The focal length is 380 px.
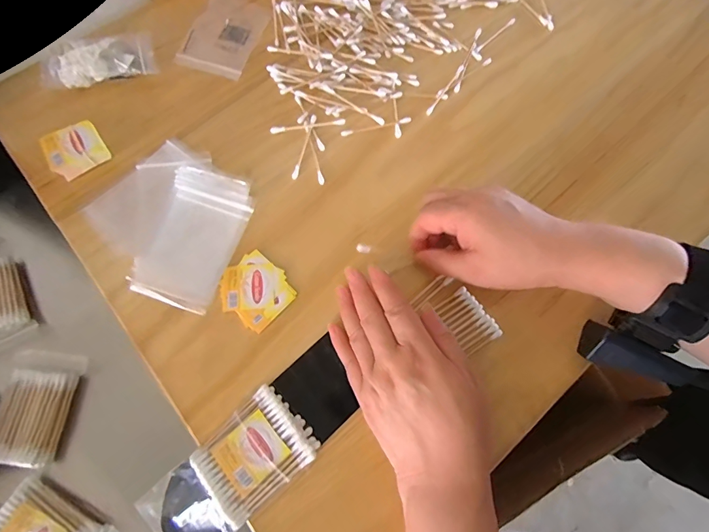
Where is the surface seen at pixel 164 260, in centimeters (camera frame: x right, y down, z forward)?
(-16.5, -0.5, 33.5)

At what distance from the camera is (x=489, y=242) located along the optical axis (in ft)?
0.907

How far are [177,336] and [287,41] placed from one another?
326 millimetres

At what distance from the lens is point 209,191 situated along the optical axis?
348mm

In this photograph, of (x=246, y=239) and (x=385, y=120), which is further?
(x=385, y=120)

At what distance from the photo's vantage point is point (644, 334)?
0.915 feet

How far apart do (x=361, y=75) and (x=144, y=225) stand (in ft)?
0.859

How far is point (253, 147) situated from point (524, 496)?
45.2 centimetres

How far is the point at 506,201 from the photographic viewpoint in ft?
0.939

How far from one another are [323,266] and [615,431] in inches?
14.66

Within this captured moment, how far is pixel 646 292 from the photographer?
259 millimetres

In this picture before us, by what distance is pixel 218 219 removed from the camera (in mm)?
344

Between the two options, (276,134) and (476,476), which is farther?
(276,134)

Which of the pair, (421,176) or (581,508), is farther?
(581,508)

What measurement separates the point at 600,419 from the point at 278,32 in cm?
55.8

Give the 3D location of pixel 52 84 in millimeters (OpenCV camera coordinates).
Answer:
(-293, -176, 374)

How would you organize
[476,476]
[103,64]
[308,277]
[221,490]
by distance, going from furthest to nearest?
[103,64] → [308,277] → [221,490] → [476,476]

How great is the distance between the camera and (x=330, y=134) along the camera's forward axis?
38.2cm

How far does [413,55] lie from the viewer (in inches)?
16.53

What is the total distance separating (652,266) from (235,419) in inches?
12.28

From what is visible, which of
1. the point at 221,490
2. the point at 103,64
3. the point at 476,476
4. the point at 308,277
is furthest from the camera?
the point at 103,64

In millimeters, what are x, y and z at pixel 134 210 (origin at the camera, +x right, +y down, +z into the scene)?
(-198, -50, 346)

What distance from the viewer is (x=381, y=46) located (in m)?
0.422
